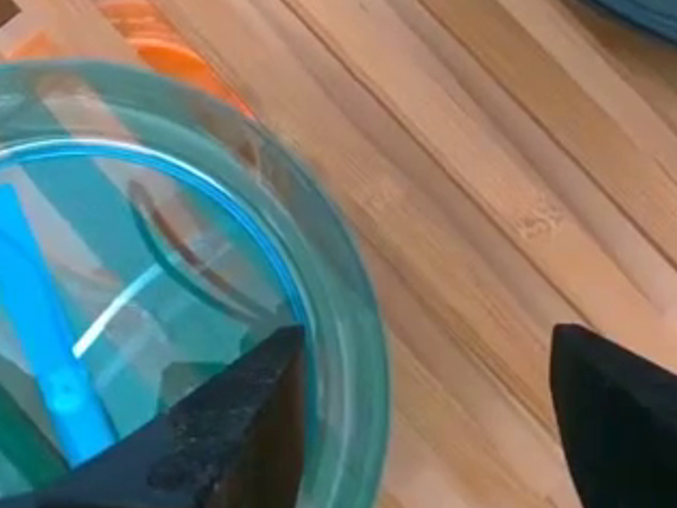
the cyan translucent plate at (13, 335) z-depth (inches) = 7.0
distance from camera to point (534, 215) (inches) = 7.1
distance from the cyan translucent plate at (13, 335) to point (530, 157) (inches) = 5.5
